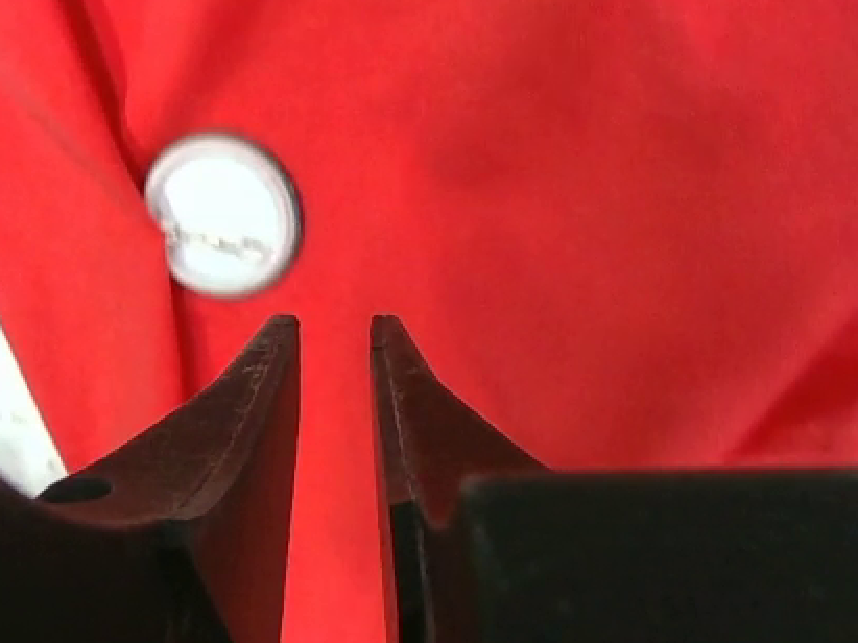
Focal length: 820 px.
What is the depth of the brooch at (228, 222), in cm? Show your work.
Real size ≈ 4.2 cm
Opposite edges: (199, 135), (253, 293)
Size in pixels = √((253 - 199)² + (293 - 135)²) = 167 px
Distance = focal length · real size / size in pixels = 820 · 4.2 / 167 = 20.6 cm
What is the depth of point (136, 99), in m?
0.204
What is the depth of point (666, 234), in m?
0.174
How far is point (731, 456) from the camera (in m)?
0.188
